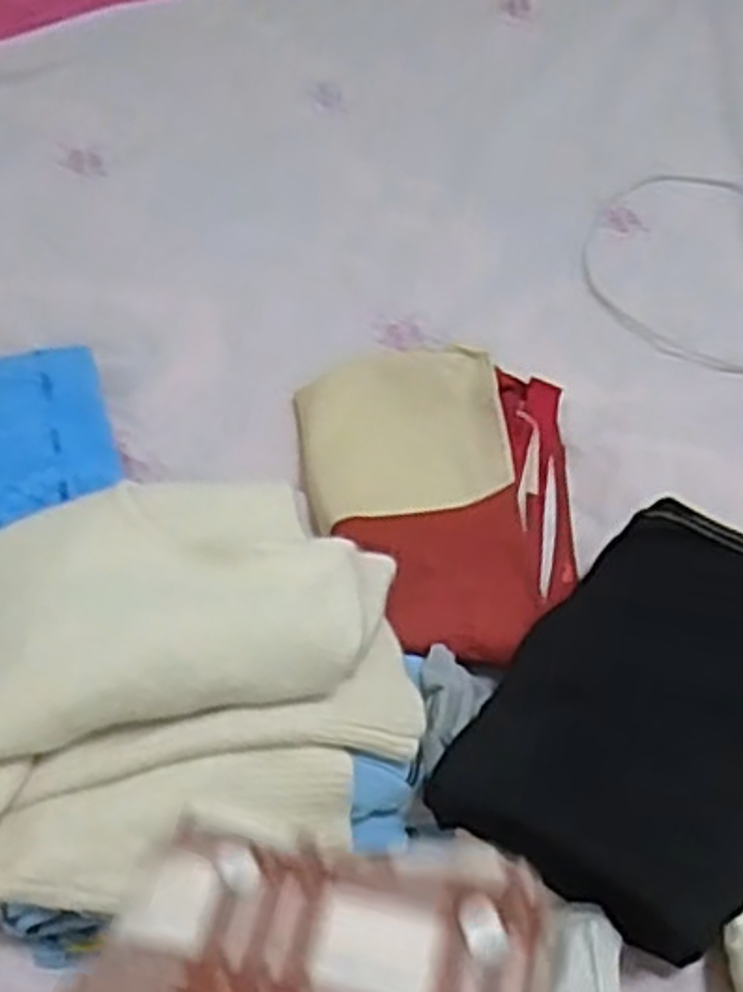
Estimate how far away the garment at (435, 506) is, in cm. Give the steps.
Edges: (466, 349), (466, 663)
Physical size ~ 21.2 cm
Apparent size = 663 - 349 = 314 px
Focal length ~ 1090 px
Distance = focal length * physical size / apparent size = 1090 * 21.2 / 314 = 73.6 cm
